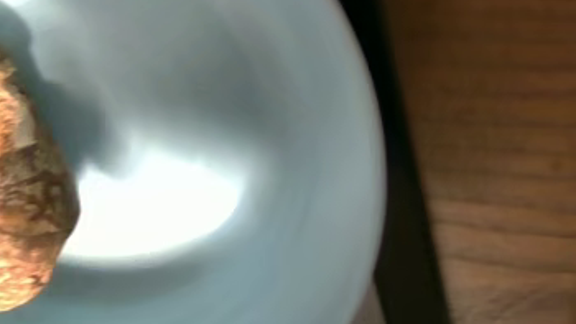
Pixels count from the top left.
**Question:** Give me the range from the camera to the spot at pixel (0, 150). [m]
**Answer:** 0.099 m

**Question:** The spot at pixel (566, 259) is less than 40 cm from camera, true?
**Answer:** yes

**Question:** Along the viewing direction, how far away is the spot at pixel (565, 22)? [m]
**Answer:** 0.126 m

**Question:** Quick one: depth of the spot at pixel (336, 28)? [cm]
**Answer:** 8.0 cm

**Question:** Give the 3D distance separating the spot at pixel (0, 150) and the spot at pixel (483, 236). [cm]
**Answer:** 11.7 cm

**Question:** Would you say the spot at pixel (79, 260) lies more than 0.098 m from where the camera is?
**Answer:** yes

